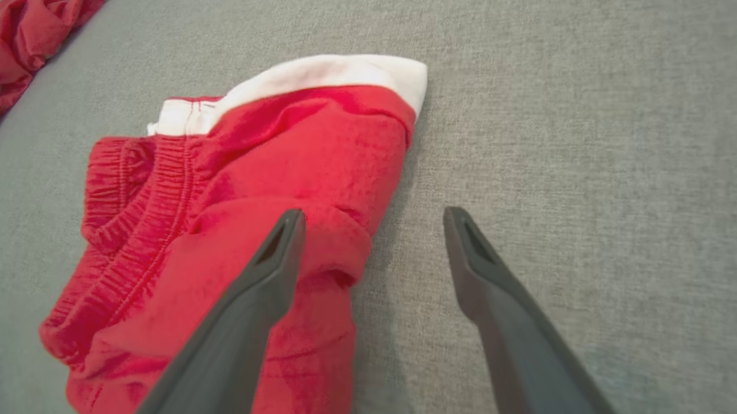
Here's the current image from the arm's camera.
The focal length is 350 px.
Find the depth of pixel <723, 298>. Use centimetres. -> About 10.6 cm.
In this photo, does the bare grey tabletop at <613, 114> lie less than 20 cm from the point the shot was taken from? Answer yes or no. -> Yes.
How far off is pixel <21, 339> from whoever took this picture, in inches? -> About 9.1 in.
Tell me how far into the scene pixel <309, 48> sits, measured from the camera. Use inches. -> About 8.1 in.
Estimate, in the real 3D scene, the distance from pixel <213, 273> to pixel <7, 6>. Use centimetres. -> About 51.7 cm.
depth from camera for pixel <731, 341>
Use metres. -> About 0.102 m.
